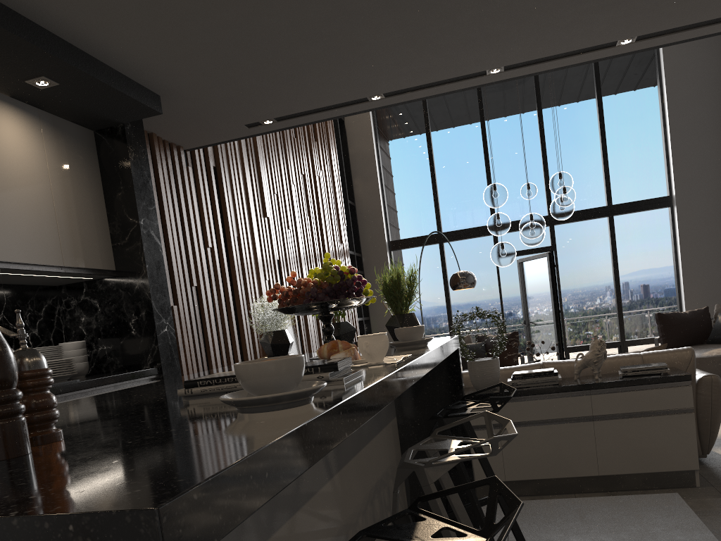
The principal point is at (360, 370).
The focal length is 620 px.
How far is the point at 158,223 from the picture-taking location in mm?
3727

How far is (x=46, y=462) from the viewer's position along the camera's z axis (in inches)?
25.7

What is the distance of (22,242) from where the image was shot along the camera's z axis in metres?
2.94

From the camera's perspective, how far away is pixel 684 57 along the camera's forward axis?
8.66 metres

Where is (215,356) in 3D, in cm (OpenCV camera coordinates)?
(-106, -10, 451)

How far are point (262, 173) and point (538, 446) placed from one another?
11.7 ft

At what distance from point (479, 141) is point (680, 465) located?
286 inches

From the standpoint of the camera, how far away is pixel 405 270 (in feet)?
33.4

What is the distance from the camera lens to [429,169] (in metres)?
9.93

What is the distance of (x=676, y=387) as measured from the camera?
371 centimetres

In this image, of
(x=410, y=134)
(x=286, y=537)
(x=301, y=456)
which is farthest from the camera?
(x=410, y=134)

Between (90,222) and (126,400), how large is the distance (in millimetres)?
2455

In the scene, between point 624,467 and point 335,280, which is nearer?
point 335,280

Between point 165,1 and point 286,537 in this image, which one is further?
point 165,1

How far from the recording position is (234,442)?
63 centimetres

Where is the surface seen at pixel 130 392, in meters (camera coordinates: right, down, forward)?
(-0.61, 0.06, 1.65)

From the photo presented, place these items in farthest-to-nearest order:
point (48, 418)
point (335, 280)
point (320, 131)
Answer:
point (320, 131) > point (335, 280) > point (48, 418)

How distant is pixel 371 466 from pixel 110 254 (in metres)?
2.31

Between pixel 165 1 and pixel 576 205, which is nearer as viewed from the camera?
pixel 165 1

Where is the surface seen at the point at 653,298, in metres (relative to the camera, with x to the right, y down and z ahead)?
(4.43, -1.10, 9.33)

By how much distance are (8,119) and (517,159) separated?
8104mm

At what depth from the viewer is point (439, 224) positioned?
9.88 m

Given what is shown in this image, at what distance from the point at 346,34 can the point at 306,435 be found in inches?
113
